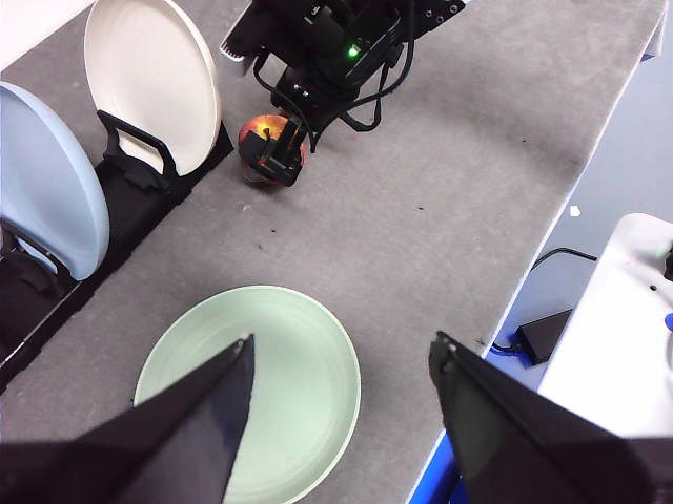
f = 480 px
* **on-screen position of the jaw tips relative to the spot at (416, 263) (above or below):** below
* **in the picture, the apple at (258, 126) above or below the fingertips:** above
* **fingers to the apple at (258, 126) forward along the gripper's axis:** 43.2 cm
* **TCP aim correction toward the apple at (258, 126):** 9.6 cm to the left and 1.7 cm up
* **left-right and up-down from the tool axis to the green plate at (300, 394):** 4.0 cm to the left and 20.1 cm down
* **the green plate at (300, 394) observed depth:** 43.5 cm
